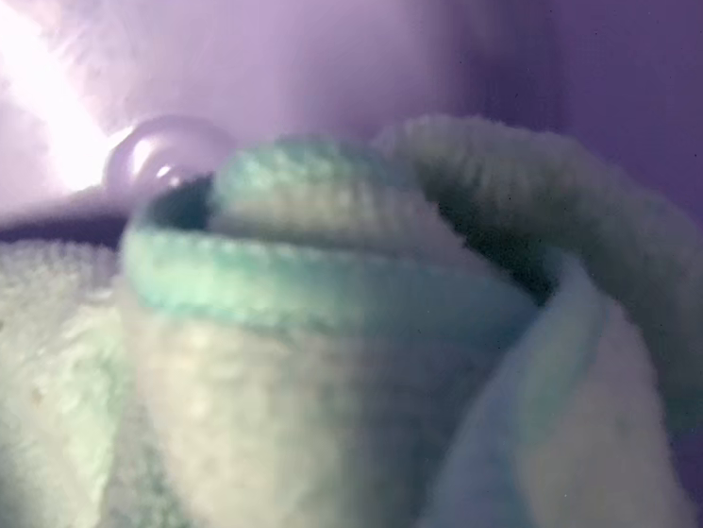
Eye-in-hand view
- distance from pixel (148, 155) to pixel (53, 222) (millimeters): 20
- range to pixel (269, 124) (millimeters): 121
- estimated 3D distance, pixel (2, 360) to pixel (269, 124) (millimeters): 56
- distance from camera to pixel (42, 101) (millimeters): 119
- pixel (2, 360) depth from viewpoint (millimeters): 112
